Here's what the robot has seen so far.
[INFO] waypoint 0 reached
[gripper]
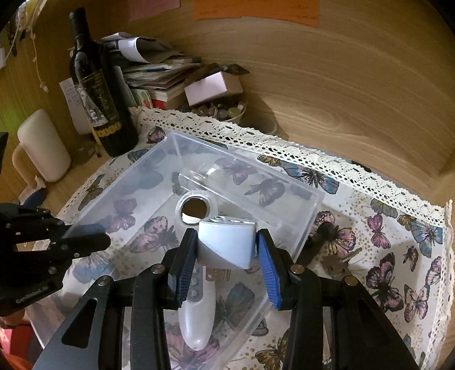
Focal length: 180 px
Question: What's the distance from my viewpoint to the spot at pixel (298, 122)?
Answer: 11.7in

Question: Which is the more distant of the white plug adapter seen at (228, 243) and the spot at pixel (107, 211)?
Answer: the spot at pixel (107, 211)

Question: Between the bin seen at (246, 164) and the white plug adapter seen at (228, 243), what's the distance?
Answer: 3.0in

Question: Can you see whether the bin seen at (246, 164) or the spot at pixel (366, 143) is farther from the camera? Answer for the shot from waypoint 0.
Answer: the spot at pixel (366, 143)

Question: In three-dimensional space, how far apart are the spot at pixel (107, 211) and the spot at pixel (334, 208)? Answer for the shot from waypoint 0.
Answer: 10.2in

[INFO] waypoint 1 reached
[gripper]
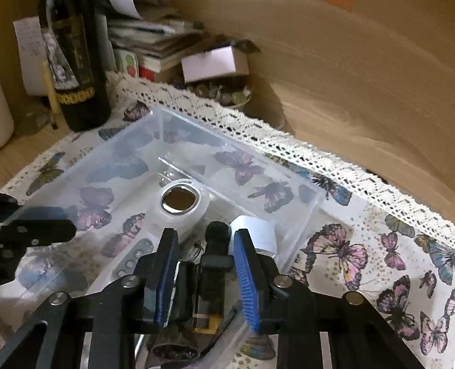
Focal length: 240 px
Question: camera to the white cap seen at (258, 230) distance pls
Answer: 7.3in

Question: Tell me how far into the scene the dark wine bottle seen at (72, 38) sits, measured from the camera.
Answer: 7.7in

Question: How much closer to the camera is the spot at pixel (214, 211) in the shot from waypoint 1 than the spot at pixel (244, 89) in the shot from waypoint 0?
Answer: 2.8in

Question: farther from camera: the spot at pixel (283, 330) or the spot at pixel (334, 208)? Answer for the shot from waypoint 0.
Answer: the spot at pixel (334, 208)

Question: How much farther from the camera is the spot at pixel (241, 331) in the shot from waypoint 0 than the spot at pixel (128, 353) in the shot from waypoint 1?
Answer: 2.9in

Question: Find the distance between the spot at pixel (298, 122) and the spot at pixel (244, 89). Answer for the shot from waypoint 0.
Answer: 4.5in

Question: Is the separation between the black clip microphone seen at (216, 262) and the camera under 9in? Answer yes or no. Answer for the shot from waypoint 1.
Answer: yes

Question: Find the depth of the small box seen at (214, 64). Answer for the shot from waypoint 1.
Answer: 10.7in

